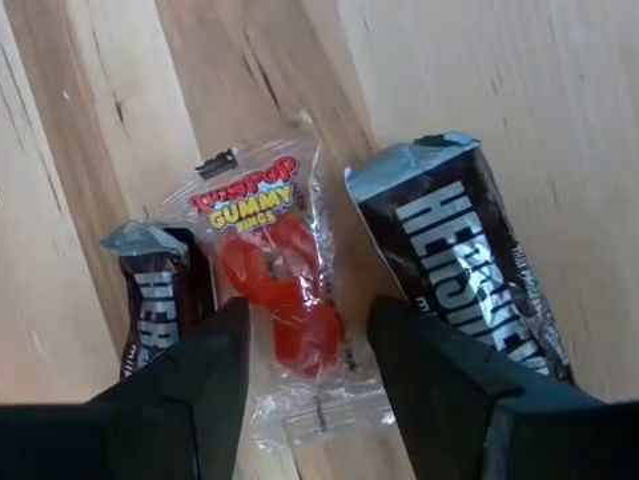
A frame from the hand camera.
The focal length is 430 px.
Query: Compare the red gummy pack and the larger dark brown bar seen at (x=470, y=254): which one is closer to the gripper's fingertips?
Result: the red gummy pack
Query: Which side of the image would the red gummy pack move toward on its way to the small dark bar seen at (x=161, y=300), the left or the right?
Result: left
